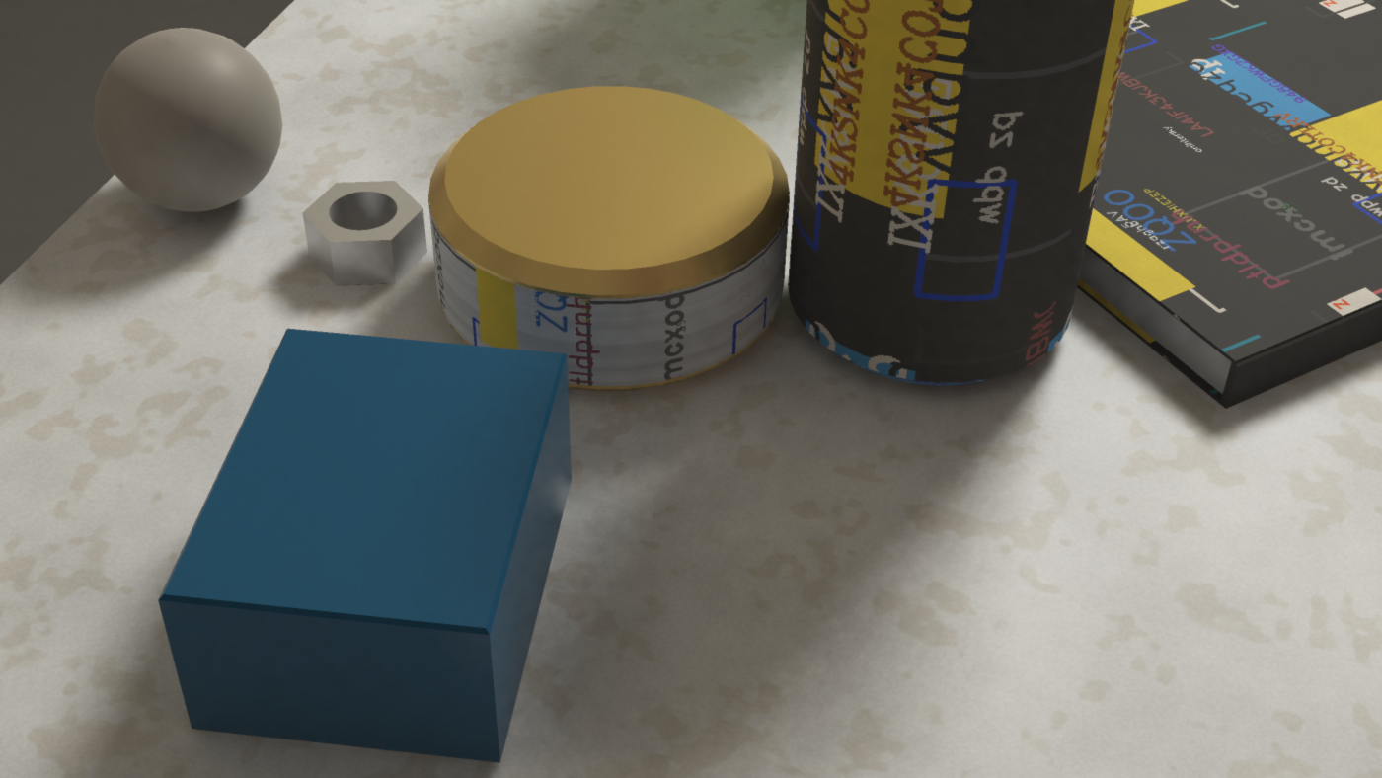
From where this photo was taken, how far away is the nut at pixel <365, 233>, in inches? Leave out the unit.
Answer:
17.0
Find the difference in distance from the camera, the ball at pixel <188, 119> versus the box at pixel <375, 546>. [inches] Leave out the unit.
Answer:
4.3
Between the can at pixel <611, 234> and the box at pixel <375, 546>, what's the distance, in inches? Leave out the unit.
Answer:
4.2
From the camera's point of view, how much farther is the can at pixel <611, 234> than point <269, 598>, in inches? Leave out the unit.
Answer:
3.4
